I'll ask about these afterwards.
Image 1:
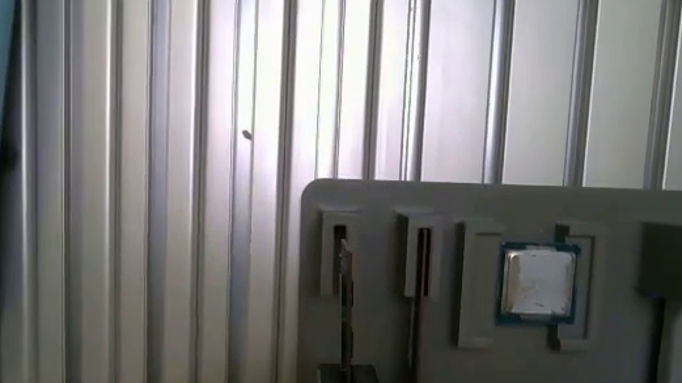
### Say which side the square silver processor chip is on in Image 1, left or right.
right

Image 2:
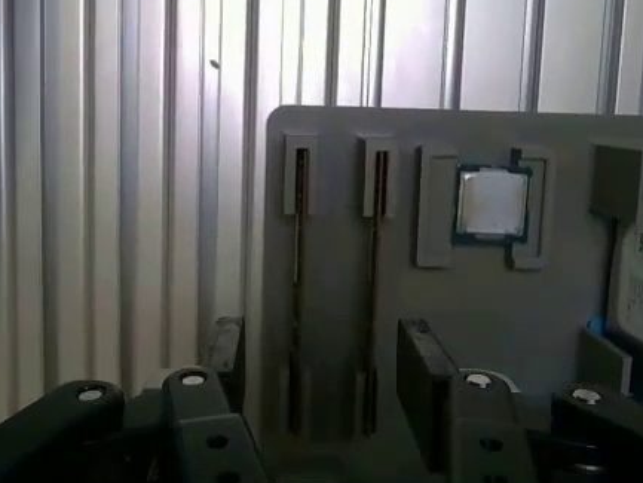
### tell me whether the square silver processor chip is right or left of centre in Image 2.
right

